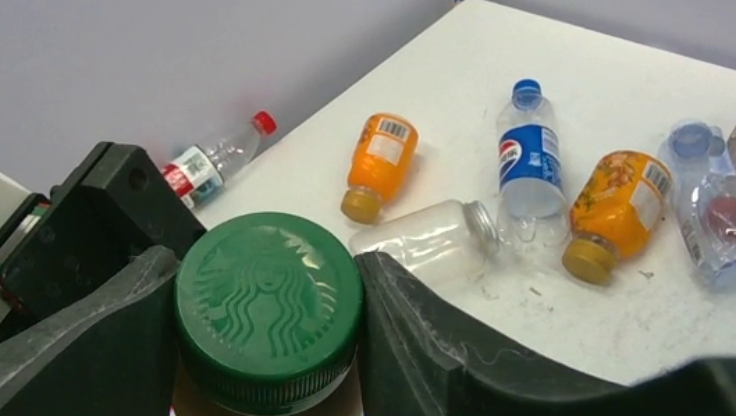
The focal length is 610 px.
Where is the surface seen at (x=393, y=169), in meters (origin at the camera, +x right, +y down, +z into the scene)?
(0.025, -0.042, 0.657)

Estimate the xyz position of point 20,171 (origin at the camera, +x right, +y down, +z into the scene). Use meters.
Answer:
(-0.386, -0.040, 0.622)

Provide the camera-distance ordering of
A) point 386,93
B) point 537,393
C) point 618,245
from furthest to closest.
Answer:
point 386,93 → point 618,245 → point 537,393

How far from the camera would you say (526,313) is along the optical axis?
55.9 centimetres

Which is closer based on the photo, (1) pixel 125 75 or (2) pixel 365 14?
(1) pixel 125 75

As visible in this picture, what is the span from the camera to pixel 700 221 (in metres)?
0.542

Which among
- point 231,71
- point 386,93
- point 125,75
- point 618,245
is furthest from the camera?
point 386,93

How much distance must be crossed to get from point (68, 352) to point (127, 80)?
2.137ft

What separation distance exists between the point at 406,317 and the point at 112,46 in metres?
0.634

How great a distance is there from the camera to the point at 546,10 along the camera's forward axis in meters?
0.849

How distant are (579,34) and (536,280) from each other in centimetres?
38.2

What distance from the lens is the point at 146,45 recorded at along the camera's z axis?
0.658m

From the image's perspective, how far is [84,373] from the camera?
0.075 m

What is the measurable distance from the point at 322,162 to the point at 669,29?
1.400 feet

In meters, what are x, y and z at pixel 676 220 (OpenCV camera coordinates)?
(0.276, 0.011, 0.589)

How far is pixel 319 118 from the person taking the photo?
81.6 cm

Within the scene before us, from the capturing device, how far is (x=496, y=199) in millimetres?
653

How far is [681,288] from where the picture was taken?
544mm

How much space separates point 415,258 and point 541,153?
0.161 metres

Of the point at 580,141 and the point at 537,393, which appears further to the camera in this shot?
the point at 580,141

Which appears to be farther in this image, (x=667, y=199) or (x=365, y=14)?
(x=365, y=14)

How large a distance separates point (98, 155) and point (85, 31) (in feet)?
1.621

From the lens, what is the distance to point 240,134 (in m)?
0.782
